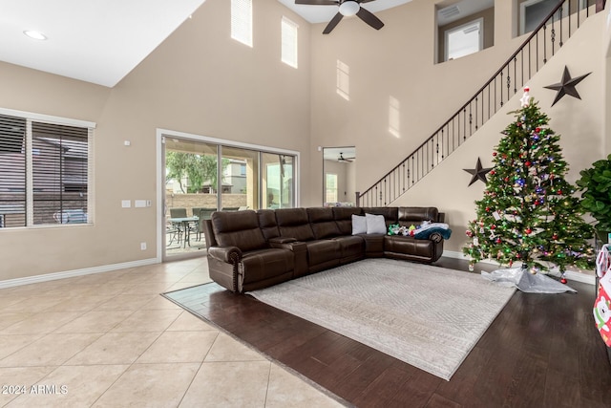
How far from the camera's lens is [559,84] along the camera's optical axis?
4.04 m

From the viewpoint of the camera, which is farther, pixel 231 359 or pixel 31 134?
pixel 31 134

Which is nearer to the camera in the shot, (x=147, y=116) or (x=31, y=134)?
(x=31, y=134)

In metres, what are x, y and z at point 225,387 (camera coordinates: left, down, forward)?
(0.50, 1.16, 1.76)

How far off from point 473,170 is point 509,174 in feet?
4.52

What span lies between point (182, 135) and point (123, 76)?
1354 mm

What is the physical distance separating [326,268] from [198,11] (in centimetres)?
555

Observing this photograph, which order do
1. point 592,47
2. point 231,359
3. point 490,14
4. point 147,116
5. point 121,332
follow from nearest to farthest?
point 231,359 < point 121,332 < point 592,47 < point 147,116 < point 490,14

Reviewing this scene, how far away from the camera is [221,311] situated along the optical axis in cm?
291

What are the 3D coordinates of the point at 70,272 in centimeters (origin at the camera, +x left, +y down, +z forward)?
(356, 104, 421)

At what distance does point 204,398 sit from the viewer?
5.44 ft

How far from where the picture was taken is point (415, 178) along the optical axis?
6.79 meters

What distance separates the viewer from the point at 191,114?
18.2ft

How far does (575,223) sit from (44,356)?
17.7 feet

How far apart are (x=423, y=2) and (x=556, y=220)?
6022 millimetres

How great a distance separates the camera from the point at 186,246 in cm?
573

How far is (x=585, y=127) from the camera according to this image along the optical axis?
12.8ft

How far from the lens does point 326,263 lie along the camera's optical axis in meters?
4.34

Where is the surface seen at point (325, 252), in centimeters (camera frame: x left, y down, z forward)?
(-30, 75, 427)

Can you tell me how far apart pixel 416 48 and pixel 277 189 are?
4940 millimetres

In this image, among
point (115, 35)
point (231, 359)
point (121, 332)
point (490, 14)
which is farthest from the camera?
point (490, 14)

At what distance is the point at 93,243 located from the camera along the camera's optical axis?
14.5ft

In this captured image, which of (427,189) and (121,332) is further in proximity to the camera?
(427,189)
